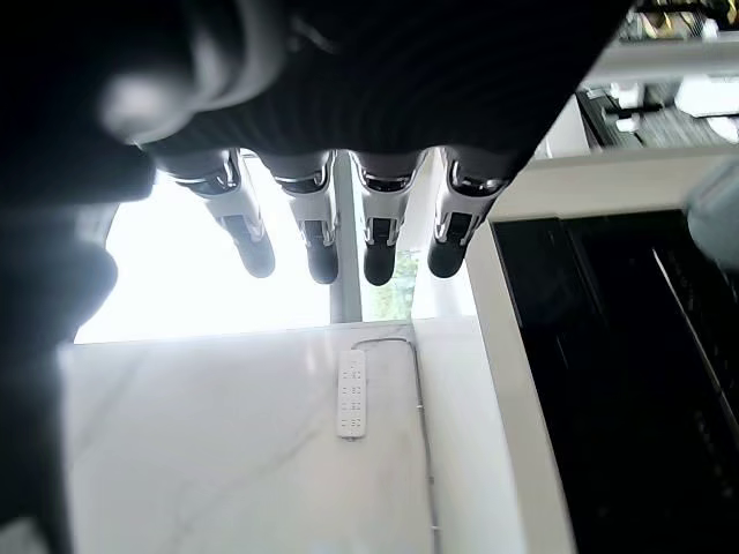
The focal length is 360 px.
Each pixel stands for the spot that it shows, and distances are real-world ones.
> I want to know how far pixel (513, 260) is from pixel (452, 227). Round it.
Approximately 0.30 meters.
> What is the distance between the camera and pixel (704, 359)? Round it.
Approximately 0.38 meters.
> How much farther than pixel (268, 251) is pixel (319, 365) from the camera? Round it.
Approximately 0.72 meters.
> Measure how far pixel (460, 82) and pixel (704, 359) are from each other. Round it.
Approximately 0.49 meters.
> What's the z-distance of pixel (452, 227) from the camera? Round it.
Approximately 0.14 meters.
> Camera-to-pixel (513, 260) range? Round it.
Approximately 0.40 meters.
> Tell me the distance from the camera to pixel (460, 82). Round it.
Approximately 0.07 meters.
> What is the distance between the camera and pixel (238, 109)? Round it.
Approximately 0.07 meters.
